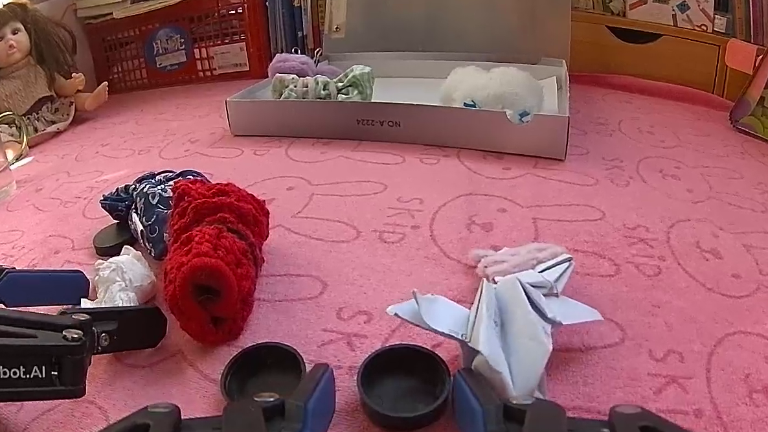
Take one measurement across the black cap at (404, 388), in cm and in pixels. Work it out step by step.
Physical span ~ 3.1 cm
Edges: (404, 343), (404, 431)
Span in pixels = 431 - 343 = 88 px
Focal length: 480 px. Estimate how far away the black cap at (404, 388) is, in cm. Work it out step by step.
Depth = focal length * physical span / span in pixels = 480 * 3.1 / 88 = 16.9 cm
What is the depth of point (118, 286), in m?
0.196
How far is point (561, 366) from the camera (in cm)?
18.0
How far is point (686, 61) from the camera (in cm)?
48.4
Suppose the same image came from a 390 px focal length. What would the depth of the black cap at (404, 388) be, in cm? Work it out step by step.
Depth = focal length * physical span / span in pixels = 390 * 3.1 / 88 = 13.7 cm
